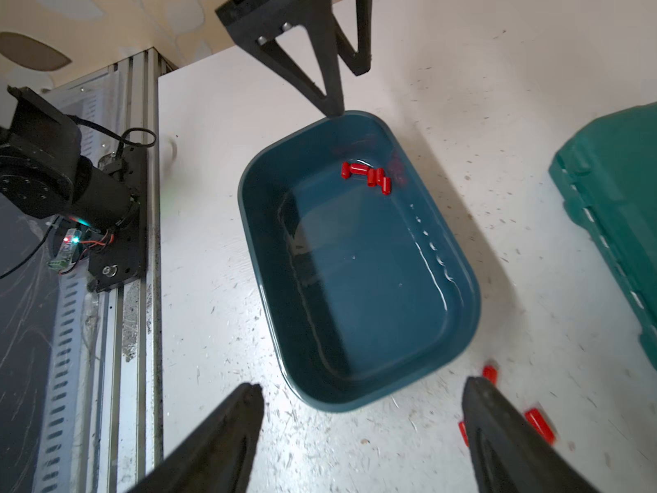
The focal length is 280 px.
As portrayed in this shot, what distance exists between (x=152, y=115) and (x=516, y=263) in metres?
0.545

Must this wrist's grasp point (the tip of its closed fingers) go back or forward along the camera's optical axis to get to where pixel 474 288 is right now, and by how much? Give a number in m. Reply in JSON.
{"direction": "forward", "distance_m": 0.106}

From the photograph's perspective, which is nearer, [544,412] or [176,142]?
[544,412]

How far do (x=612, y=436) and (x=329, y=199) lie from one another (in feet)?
1.053

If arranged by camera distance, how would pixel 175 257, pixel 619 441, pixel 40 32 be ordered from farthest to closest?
1. pixel 40 32
2. pixel 175 257
3. pixel 619 441

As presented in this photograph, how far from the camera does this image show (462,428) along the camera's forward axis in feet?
0.730

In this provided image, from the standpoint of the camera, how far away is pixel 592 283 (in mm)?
229

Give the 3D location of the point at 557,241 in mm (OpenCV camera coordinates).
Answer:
(225, -4, 248)

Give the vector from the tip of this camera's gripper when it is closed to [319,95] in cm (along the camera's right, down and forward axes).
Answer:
(-1.7, -15.1, 10.4)

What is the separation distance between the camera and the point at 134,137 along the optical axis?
0.452 m

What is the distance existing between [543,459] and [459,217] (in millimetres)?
256

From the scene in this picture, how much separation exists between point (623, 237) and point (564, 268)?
5.0 cm

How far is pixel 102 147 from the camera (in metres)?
0.462

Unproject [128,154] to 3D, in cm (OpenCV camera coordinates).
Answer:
(-28.6, -12.5, 43.1)

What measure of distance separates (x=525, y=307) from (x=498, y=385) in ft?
0.233

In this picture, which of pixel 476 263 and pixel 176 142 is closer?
pixel 476 263

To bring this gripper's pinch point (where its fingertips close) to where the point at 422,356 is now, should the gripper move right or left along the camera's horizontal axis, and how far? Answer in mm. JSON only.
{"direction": "right", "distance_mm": 76}

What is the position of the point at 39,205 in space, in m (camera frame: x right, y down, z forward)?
(-0.284, -0.039, 0.305)

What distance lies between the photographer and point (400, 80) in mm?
359

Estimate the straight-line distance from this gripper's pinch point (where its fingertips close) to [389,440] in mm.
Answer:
185

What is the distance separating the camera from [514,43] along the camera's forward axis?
0.333 meters

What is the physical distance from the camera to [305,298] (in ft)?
0.979

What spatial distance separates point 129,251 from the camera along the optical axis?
14.56 inches

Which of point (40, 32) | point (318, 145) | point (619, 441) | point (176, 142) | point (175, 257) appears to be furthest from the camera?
point (40, 32)

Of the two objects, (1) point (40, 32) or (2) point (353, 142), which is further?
(1) point (40, 32)

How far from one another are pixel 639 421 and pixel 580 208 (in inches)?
6.57

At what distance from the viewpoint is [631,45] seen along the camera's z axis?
291mm
